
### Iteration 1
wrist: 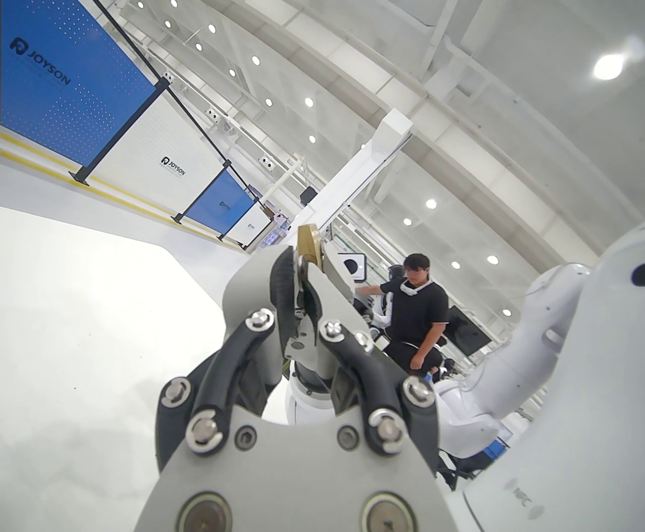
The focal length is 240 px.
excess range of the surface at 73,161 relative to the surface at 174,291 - 1.29 m
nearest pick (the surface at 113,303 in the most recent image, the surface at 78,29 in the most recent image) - The surface at 113,303 in the most recent image
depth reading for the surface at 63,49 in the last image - 1.28 m

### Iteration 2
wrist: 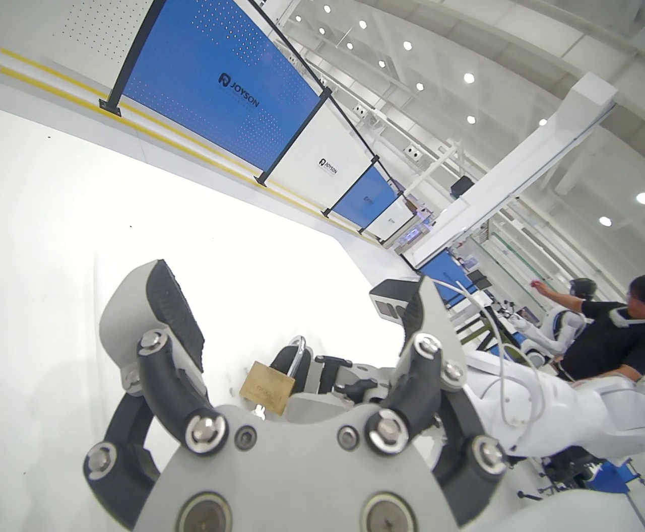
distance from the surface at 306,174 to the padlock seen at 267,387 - 3.07 m
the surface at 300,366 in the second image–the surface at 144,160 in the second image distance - 1.73 m
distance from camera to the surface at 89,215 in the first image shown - 1.69 m
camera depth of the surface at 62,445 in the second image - 0.12 m
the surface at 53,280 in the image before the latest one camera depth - 0.32 m
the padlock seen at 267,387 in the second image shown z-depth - 0.21 m
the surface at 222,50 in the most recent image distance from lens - 1.62 m
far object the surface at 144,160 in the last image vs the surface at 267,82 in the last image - The surface at 267,82 in the last image
